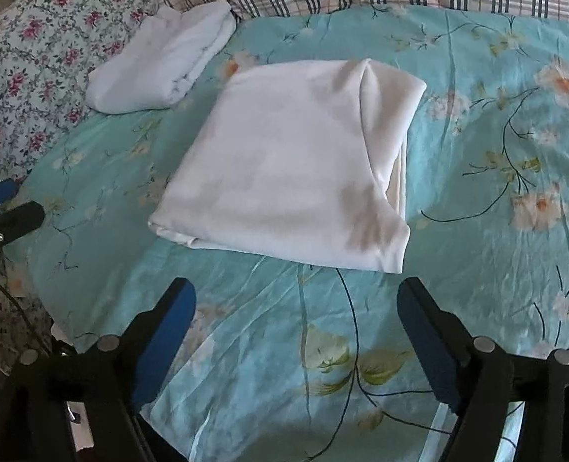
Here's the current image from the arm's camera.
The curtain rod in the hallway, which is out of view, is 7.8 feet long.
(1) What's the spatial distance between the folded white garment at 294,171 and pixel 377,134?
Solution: approx. 9 centimeters
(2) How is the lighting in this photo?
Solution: Soft and fairly even
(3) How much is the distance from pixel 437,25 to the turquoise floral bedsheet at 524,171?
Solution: approx. 32 centimeters
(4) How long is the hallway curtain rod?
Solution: 7.8 feet
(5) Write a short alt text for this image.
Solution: Dark gripper fingers facing a folded white cloth on a blue-green floral sheet.
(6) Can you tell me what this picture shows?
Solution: A folded white cloth lies on a turquoise floral sheet in front of two dark gripper fingers, with another white bundle of fabric near the top left.
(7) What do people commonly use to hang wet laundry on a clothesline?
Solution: Clothespins
